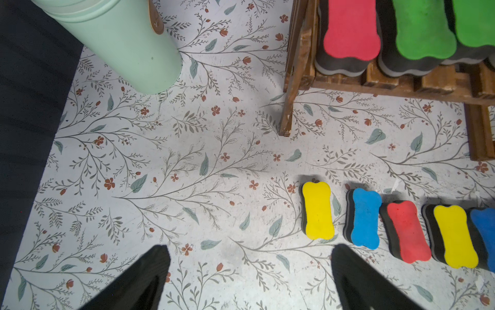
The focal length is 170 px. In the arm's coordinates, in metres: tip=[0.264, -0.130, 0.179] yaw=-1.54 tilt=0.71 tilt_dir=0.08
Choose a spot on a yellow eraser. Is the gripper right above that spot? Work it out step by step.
Yellow eraser: at (317, 192)
Going straight down, the gripper lands at: (252, 220)
Offset right in the picture ≈ 0.090 m
Offset up in the picture ≈ 0.037 m
Picture right, in the arm's axes = (cos(yaw), sin(yaw)) = (cos(-1.54), sin(-1.54)) = (0.031, -1.000)
Picture up, in the arm's axes = (-sin(yaw), cos(yaw)) = (1.000, 0.031)
Move = offset right * picture right + offset up * picture up = 0.090 * (0.031, -1.000) + 0.037 * (1.000, 0.031) = (0.040, -0.089) m
Goal = tip + move = (0.264, -0.130) + (0.040, -0.089) = (0.304, -0.219) m
Distance to move = sqrt(0.040^2 + (-0.089)^2) = 0.098 m
Lined up (within 0.02 m)? 0.098 >= 0.02, so no
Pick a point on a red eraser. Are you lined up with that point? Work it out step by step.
Red eraser: at (351, 39)
Going straight down, the gripper lands at: (252, 220)
Offset right in the picture ≈ 0.071 m
Offset up in the picture ≈ 0.124 m
Picture right, in the arm's axes = (cos(yaw), sin(yaw)) = (cos(-1.54), sin(-1.54)) = (0.031, -1.000)
Picture up, in the arm's axes = (-sin(yaw), cos(yaw)) = (1.000, 0.031)
Move = offset right * picture right + offset up * picture up = 0.071 * (0.031, -1.000) + 0.124 * (1.000, 0.031) = (0.126, -0.067) m
Goal = tip + move = (0.264, -0.130) + (0.126, -0.067) = (0.390, -0.197) m
Distance to move = sqrt(0.126^2 + (-0.067)^2) = 0.143 m
Lined up (within 0.02 m)? 0.143 >= 0.02, so no
